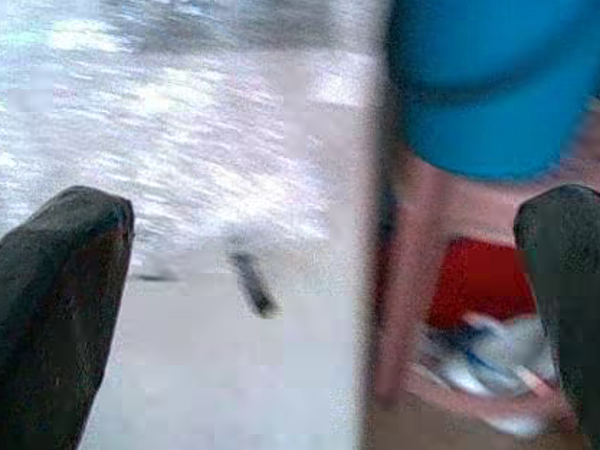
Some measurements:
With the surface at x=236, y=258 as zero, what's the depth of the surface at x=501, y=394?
44.9 centimetres
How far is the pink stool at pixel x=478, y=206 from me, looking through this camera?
61.7 centimetres
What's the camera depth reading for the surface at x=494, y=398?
86.7 centimetres
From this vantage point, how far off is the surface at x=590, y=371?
8.6 centimetres
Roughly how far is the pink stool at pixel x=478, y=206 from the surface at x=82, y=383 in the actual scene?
57.7 centimetres
